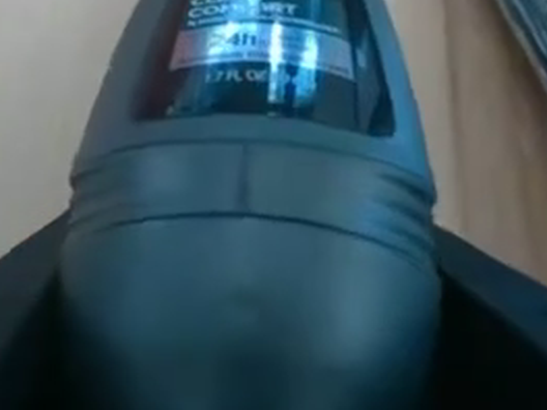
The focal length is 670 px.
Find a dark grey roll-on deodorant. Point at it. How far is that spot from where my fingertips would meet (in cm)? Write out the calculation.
Where the fingertips would meet: pixel (242, 231), depth ≈ 11.0 cm
Dark grey roll-on deodorant: pixel (251, 150), depth ≈ 7.2 cm
Ahead = object depth − fingertip depth = 7.2 − 11.0 = -3.8 cm
Right of the fingertips ≈ -0.2 cm
Down from the fingertips ≈ -1.5 cm
Straight-line distance = √(ahead² + right² + down²) = √((-3.8)² + (-0.2)² + (-1.5)²) = 4.1 cm
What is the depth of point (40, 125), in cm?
11.9
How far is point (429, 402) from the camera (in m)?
0.082
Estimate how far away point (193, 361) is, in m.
0.065
